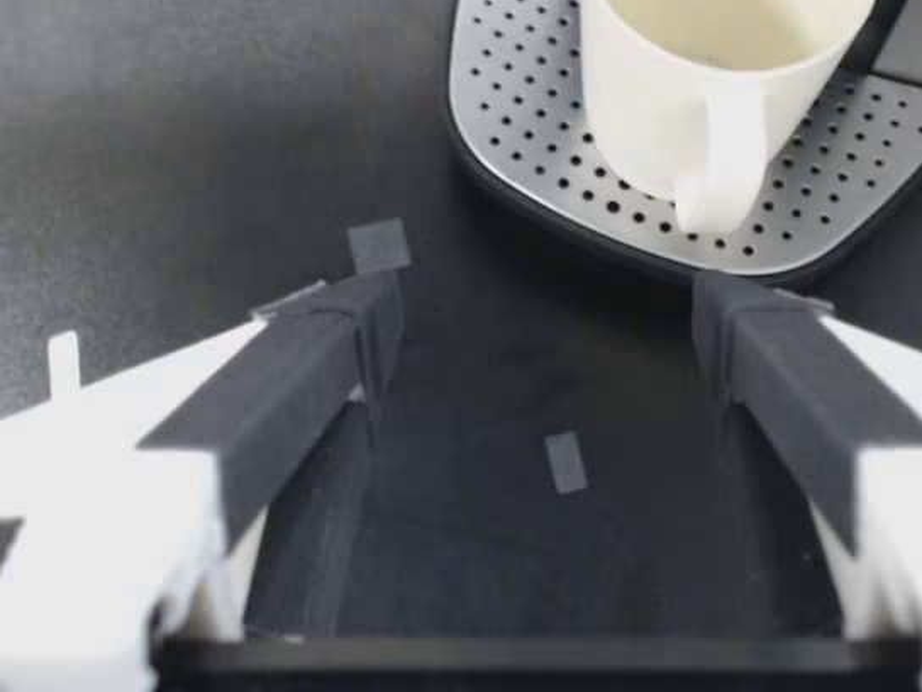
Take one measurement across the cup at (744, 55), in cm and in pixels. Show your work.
True span ≈ 7.3 cm
Edge pixels: (583, 55), (843, 55)
Apparent span = 843 − 583 = 260 px
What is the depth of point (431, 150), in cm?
39.7
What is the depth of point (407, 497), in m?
0.344
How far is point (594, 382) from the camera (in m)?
0.363
